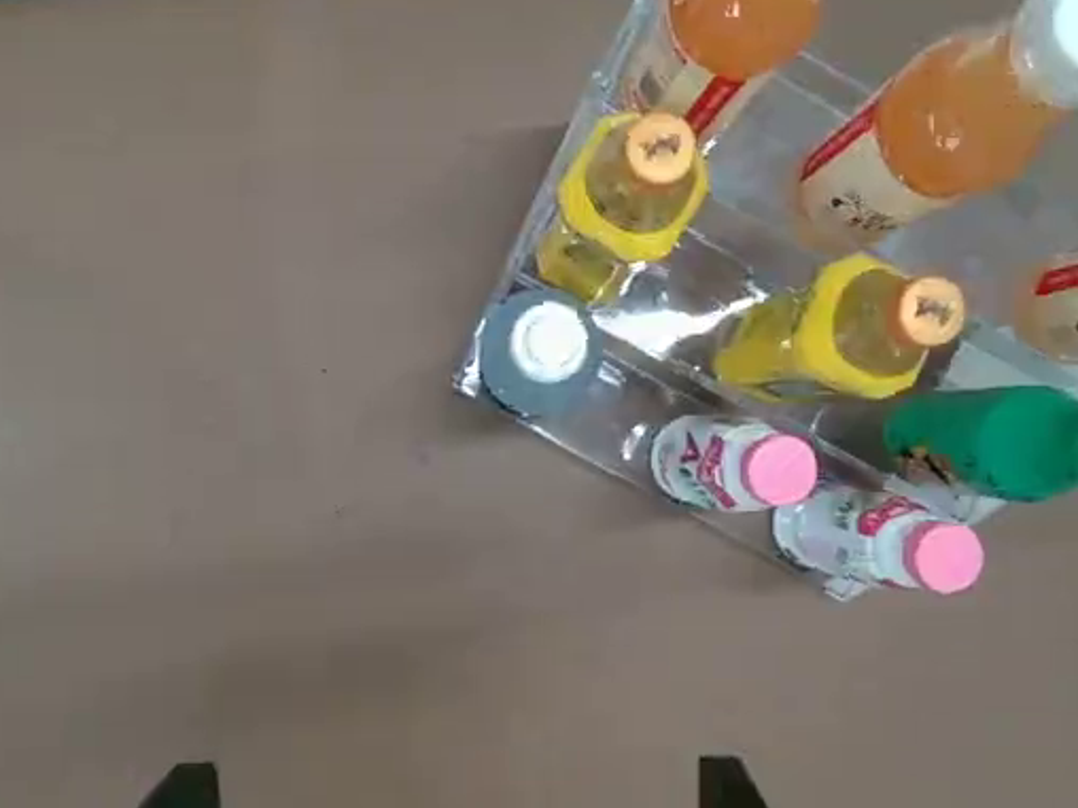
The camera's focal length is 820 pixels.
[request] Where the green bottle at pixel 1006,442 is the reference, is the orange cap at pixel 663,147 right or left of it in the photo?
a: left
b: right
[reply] a: left
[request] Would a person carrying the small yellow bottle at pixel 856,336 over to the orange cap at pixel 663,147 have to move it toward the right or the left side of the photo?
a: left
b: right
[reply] a: left
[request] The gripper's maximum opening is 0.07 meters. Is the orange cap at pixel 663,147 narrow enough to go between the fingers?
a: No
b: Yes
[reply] b: Yes
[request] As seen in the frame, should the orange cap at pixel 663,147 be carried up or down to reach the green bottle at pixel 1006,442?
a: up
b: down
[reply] b: down
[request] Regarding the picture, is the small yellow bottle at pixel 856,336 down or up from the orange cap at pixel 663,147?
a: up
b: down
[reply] b: down
